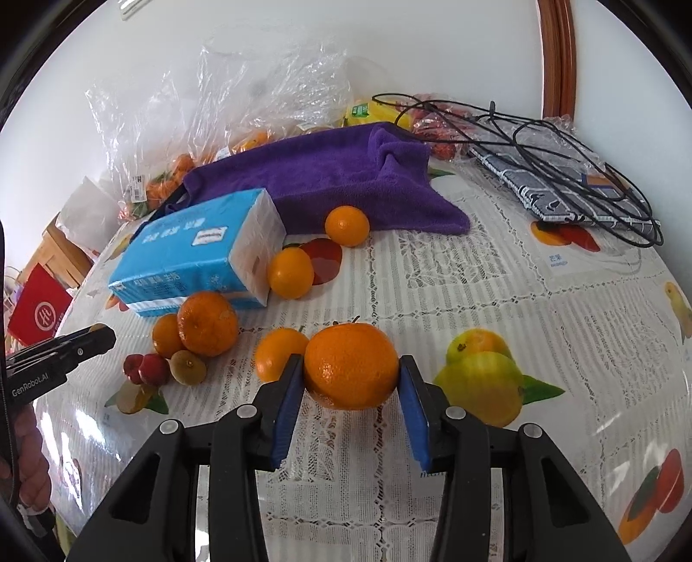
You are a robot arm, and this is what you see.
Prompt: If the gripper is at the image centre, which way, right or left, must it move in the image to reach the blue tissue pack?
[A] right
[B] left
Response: B

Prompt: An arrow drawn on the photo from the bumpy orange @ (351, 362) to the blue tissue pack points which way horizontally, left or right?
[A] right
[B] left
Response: B

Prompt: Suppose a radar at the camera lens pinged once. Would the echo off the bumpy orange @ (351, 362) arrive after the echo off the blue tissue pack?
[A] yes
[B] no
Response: B

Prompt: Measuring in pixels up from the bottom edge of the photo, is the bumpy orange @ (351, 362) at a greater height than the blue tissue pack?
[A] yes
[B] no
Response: B

